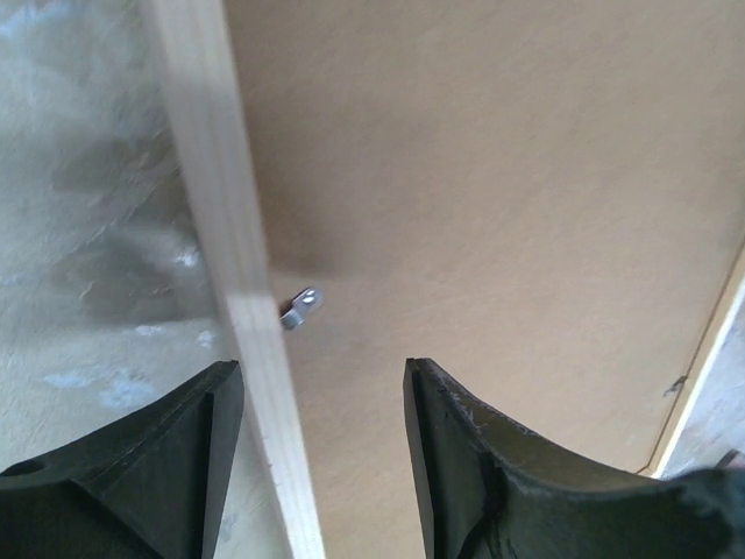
Going 1 centimetre along the direction the fingers point: short of the small metal clip @ x=304, y=303 still?
A: No
B: Yes
B

